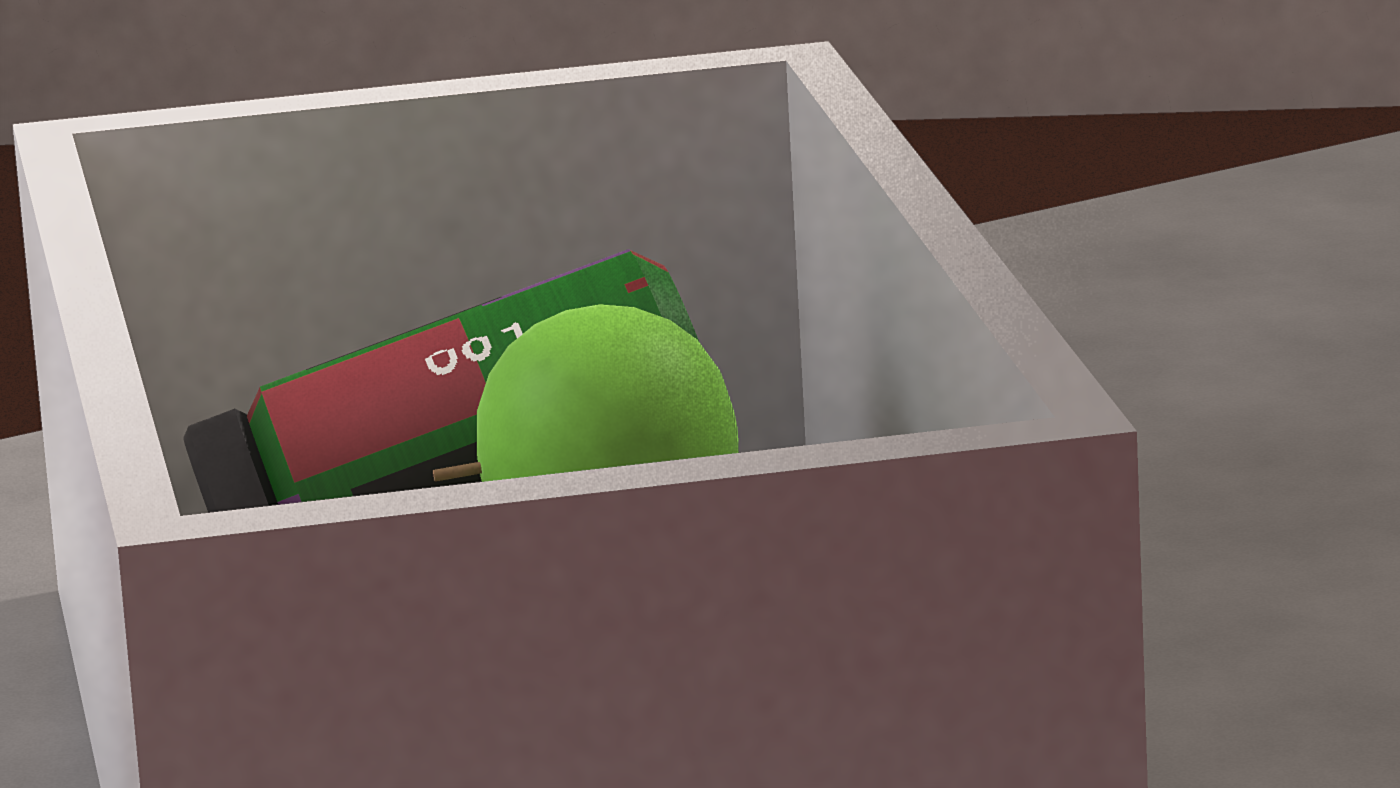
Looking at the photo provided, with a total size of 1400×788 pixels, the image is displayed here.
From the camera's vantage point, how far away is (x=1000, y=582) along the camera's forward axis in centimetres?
111.1

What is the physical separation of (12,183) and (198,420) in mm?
3207

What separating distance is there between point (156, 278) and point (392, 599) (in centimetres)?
28.8

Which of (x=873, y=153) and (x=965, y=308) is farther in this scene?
(x=873, y=153)

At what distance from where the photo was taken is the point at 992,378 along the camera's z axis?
3.844ft

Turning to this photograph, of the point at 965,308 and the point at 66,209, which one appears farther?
the point at 66,209

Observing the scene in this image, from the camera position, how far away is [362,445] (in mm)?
1237

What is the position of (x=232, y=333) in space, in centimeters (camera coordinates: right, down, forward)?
(-11.3, -1.5, 136.8)

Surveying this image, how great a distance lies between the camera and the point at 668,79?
1367mm

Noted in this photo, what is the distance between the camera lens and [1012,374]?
1.151 m

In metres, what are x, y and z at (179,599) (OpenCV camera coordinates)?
(-0.100, 0.039, 1.081)

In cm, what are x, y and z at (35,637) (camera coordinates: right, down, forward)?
(-16.1, 5.9, 136.5)

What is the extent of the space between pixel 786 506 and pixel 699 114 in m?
0.289

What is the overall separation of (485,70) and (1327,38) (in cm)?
68.1

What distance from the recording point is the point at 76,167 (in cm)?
131.8

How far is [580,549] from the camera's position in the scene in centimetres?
109.3

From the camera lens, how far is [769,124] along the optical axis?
1376 mm

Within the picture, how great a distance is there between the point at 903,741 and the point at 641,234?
287mm

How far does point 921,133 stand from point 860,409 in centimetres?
322.7

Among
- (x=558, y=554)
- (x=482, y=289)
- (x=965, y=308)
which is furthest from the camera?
(x=482, y=289)

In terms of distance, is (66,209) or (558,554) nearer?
(558,554)

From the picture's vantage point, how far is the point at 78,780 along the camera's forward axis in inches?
50.35

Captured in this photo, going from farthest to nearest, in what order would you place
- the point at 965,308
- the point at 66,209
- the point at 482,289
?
the point at 482,289, the point at 66,209, the point at 965,308
